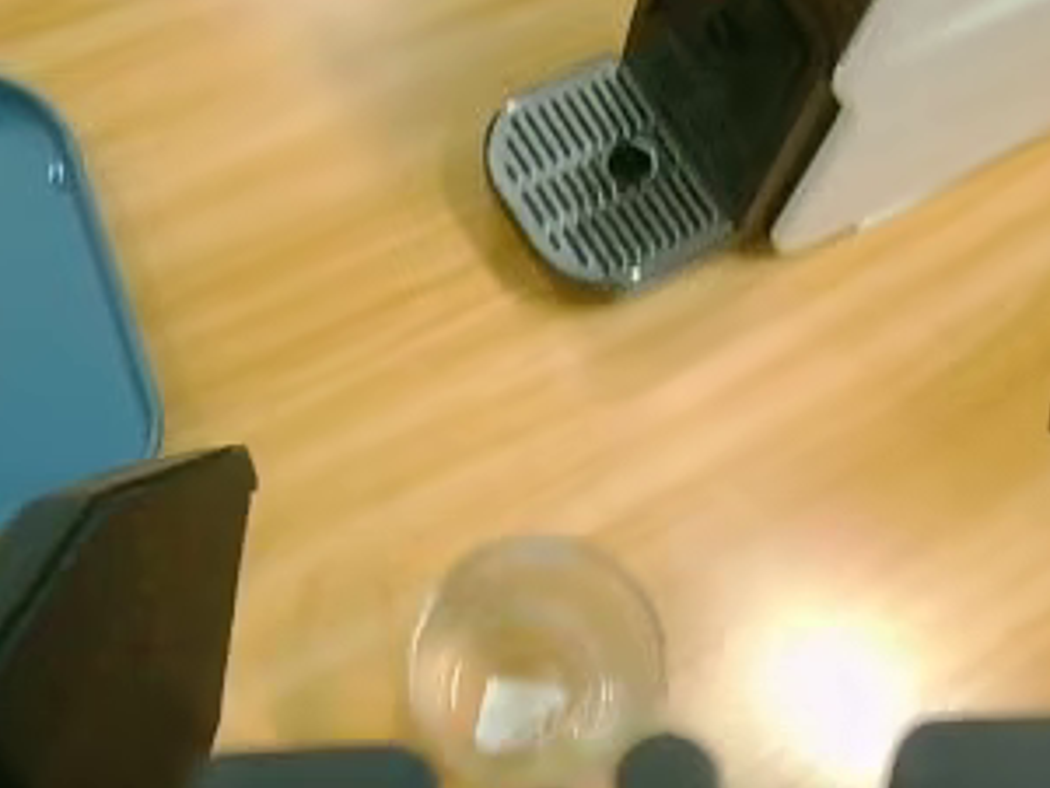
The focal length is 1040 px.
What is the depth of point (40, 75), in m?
0.379
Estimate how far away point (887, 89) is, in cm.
32.5
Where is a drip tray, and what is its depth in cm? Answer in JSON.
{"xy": [593, 176], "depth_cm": 38.8}
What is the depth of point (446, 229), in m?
0.399
